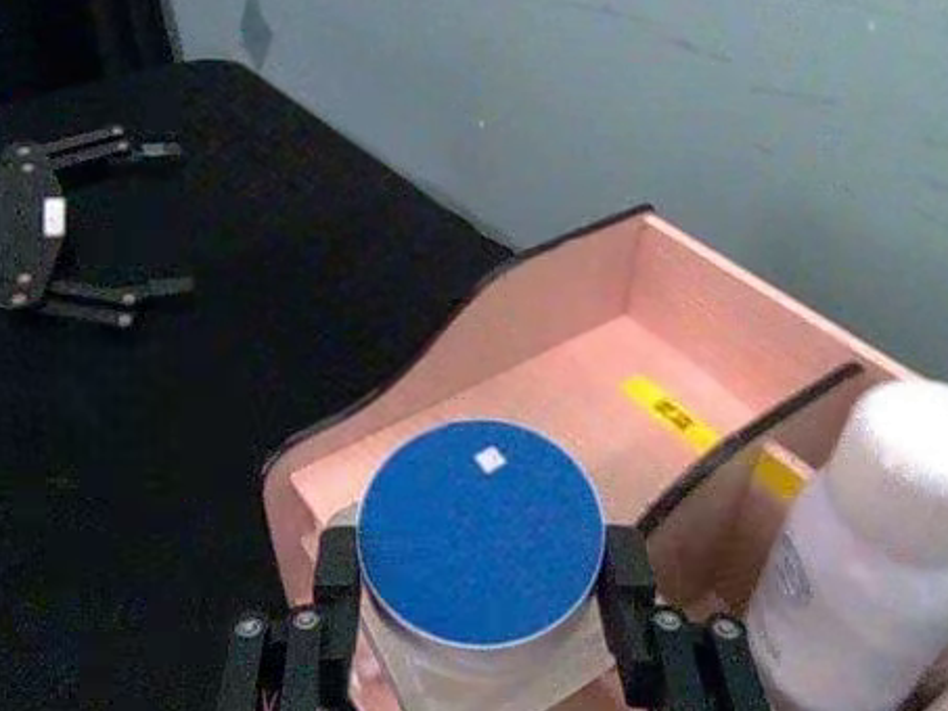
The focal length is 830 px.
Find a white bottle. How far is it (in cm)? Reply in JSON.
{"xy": [873, 578], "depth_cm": 18.6}
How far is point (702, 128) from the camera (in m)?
0.41
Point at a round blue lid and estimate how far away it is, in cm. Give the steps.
Position in the image: (482, 532)
Endpoints: (358, 534), (603, 534)
Size in the image = 603 - 358 = 245 px
Actual size ≈ 4.5 cm
Depth = focal length * actual size / size in the image = 830 * 4.5 / 245 = 15.2 cm
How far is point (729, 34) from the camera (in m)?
0.37
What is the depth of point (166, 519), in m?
0.39
